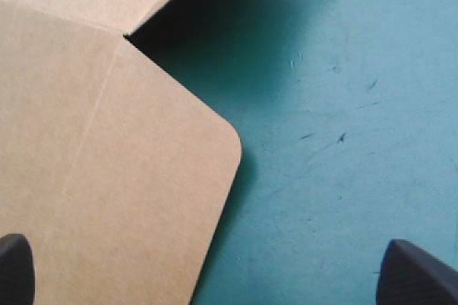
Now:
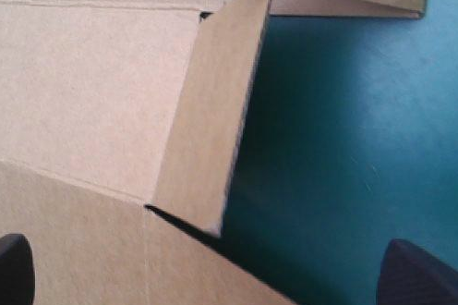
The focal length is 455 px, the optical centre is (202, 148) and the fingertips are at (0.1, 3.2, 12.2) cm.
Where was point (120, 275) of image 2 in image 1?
[74, 97]
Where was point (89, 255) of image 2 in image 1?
[51, 80]
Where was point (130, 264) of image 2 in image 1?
[89, 85]
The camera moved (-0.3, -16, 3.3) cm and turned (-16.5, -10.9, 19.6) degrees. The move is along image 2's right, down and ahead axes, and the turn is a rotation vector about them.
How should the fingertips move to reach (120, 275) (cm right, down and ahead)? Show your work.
Same point in image 1: (74, 97)
Lens distortion: small
Corrected for the turn = (74, 97) rotated by (16.5, 10.9, -19.6) degrees = (125, -3)
Shift in y = -3 - 275 = -278 px
Pixels from centre = -3 - 148 = -151 px
Depth = (focal length * move down - pixels from centre * move ahead) / shift = (455 * (-16) - (-151) * 3.3) / (-278) = (-7280 - (-498.3)) / (-278) = -6781.7 / (-278) = 24.4 cm
Right of the camera = (x - centre x) * depth / focal length = (120 - 202) * 24.4 / 455 = -4.4 cm
Down from the camera = (y - centre y) * depth / focal length = (275 - 148) * 24.4 / 455 = 6.8 cm
From the fingertips = (right, down, depth) - fingertips = (-4.4, 6.8, 24.4) - (0.1, 3.2, 12.2) = (-4.5, 3.6, 12.2) cm
Between the fingers? no
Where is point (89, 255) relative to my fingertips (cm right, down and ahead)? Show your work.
Same point in image 1: (51, 80)
Lens distortion: small
Corrected for the turn = (51, 80) rotated by (16.5, 10.9, -19.6) degrees = (97, -11)
Shift in y = -11 - 255 = -266 px
Pixels from centre = -11 - 148 = -159 px
Depth = (focal length * move down - pixels from centre * move ahead) / shift = (455 * (-16) - (-159) * 3.3) / (-266) = (-7280 - (-524.7)) / (-266) = -6755.3 / (-266) = 25.4 cm
Right of the camera = (x - centre x) * depth / focal length = (89 - 202) * 25.4 / 455 = -6.3 cm
Down from the camera = (y - centre y) * depth / focal length = (255 - 148) * 25.4 / 455 = 6.0 cm
From the fingertips = (right, down, depth) - fingertips = (-6.3, 6.0, 25.4) - (0.1, 3.2, 12.2) = (-6.4, 2.8, 13.2) cm
Between the fingers? no
